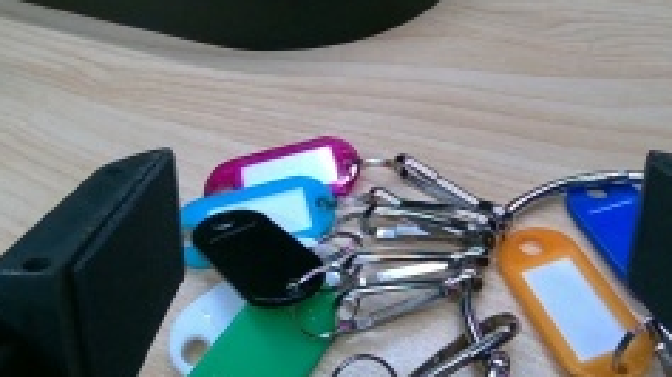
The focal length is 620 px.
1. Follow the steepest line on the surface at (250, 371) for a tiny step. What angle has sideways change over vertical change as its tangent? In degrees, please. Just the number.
52
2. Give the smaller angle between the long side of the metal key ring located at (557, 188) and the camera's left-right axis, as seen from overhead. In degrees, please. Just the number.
17
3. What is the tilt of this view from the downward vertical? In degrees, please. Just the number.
44
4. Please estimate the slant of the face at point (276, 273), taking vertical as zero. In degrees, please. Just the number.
76
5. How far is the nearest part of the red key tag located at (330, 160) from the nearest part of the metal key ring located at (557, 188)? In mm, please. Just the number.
44
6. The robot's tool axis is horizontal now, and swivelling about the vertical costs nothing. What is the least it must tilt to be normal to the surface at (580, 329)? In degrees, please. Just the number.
89
